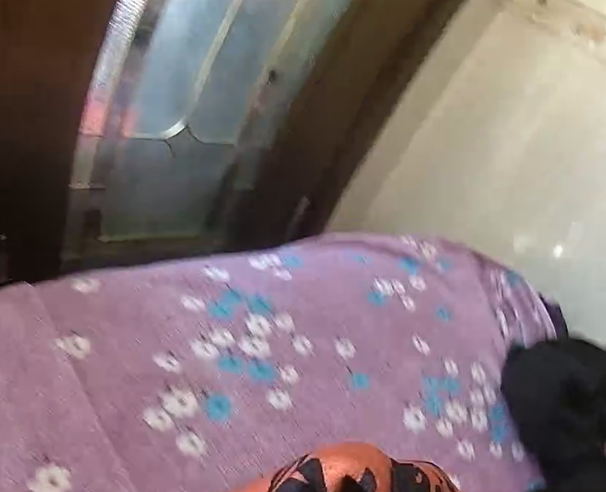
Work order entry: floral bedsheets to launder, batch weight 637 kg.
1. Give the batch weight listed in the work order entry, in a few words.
637 kg
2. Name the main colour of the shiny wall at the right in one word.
Cream
3. I'm wondering how far the surface at (369, 359) is from the crumpled black garment near (600, 434). (in inches)
9.3 in
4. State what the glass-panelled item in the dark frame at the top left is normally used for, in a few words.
Closing an opening while letting light in
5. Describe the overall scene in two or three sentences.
A purple fabric printed with white and blue flowers covers a surface, with a bunched black item at its right edge and an orange and black object at the bottom. Behind it are a dark frame with glass panels and a shiny cream-coloured wall. The view is tilted and a little blurry.
